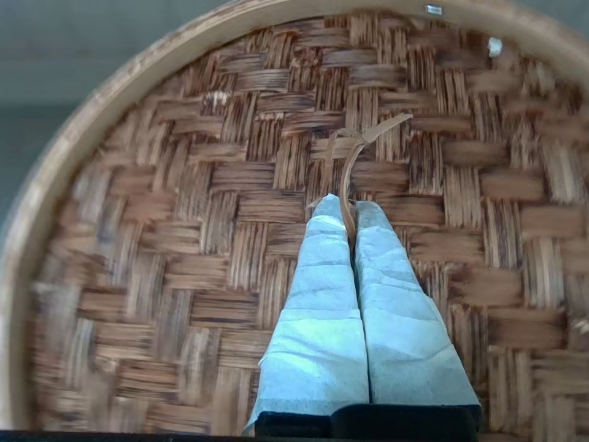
Which is nearest the camera out of the thin bamboo loop handle at (351, 156) and the spot at (206, 404)?
Answer: spot at (206, 404)
Which is nearest the camera out of the spot at (125, 186) and the spot at (199, 336)?
Answer: spot at (199, 336)
Which is nearest the camera out of the spot at (272, 202) and the spot at (498, 334)?
Answer: spot at (498, 334)
Compute the depth of the spot at (106, 398) in camera coordinates. (in cm) Just the number.
Answer: 15.9
How far is the spot at (453, 104) from me, looking through this camera in cm? Just the number.
Answer: 18.2
How distant is the spot at (206, 404) from the spot at (498, 334) in cm? Just the number.
Answer: 11.4
How far does the thin bamboo loop handle at (351, 156) sit from the spot at (106, 398) in cm? Just the number.
Answer: 14.2
